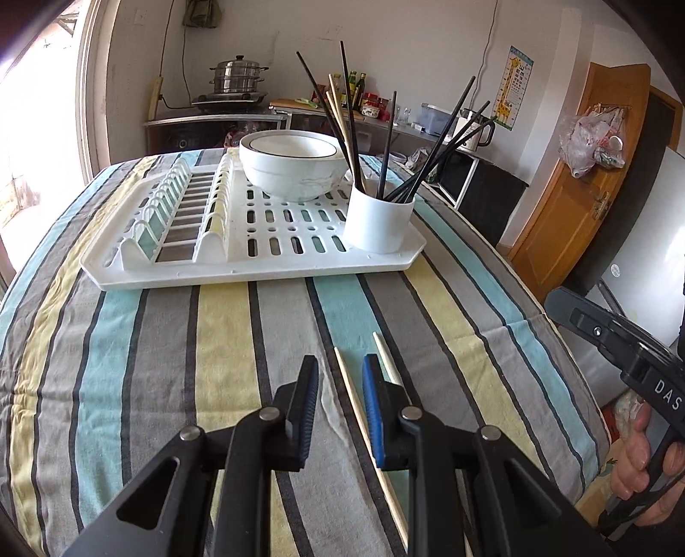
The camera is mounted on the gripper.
Can you tell if the spot at pixel <334, 223> is closer to the camera than the spot at pixel <530, 279>?
yes
How much farther into the scene does the spot at pixel <344, 379> lie than the spot at pixel <489, 429>? A rough figure will do.
The spot at pixel <344, 379> sits 114 mm further back.
Using depth, how far is the spot at pixel <344, 379> from the spot at pixel <530, 279>? A rough figure will do.
Around 1905 mm, point to point.
